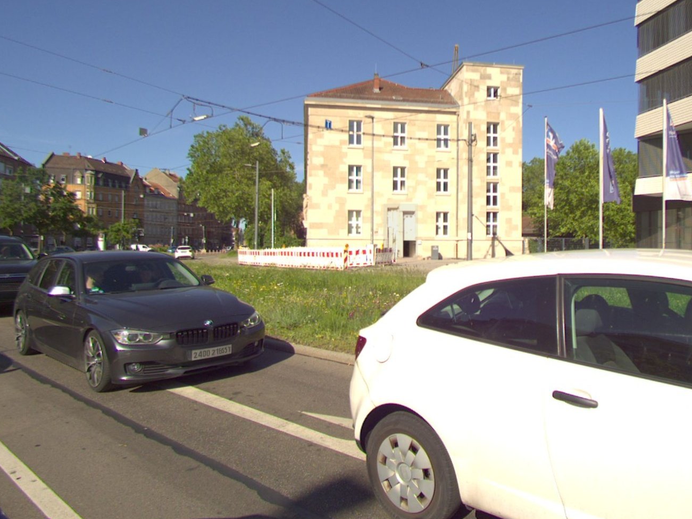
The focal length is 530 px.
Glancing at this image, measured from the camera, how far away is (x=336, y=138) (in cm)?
4190

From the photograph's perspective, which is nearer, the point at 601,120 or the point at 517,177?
the point at 601,120

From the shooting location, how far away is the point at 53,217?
7689cm

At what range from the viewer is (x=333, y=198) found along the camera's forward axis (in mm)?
41954

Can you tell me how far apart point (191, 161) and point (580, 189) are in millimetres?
47302

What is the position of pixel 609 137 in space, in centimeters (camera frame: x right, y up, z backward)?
(1137, 509, -2174)

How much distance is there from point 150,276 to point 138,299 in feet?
6.77

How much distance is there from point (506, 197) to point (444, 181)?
5206 millimetres

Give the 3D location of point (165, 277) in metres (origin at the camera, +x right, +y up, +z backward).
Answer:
(-2.56, -0.24, -7.89)

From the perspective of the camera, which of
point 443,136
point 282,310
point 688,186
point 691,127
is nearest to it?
point 282,310

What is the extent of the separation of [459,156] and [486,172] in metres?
2.52

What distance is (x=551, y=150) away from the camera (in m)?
23.8

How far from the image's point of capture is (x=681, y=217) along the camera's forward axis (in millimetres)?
33068

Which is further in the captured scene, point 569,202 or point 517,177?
point 569,202

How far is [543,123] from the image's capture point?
23526mm

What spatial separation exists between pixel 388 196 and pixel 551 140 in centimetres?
1954

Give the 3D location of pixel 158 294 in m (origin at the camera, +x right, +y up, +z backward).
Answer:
(-2.12, -0.39, -6.29)

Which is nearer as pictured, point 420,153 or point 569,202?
point 420,153

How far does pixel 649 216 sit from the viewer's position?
3583 centimetres

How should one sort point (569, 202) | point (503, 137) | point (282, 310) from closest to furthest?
point (282, 310) < point (503, 137) < point (569, 202)

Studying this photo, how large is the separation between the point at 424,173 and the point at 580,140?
34.9m

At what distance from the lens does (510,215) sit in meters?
41.5

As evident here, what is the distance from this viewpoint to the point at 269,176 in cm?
7200
